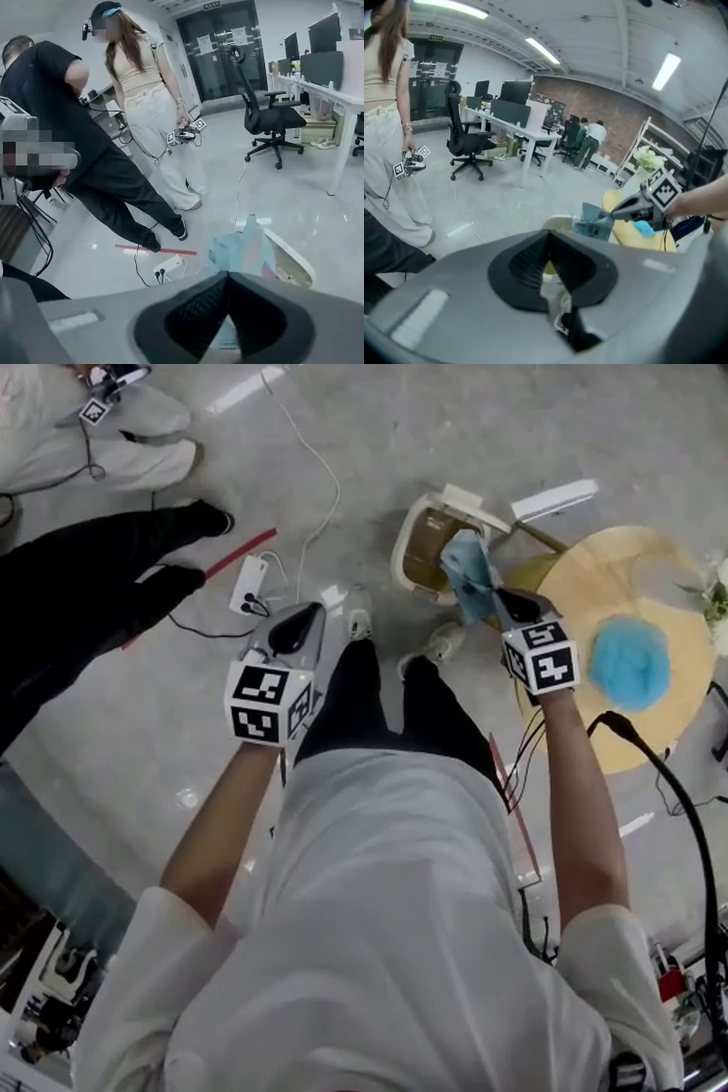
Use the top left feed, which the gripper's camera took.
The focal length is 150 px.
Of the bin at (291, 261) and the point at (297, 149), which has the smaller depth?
bin at (291, 261)
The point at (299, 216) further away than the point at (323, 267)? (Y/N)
Y
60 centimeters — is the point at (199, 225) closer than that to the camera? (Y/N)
N
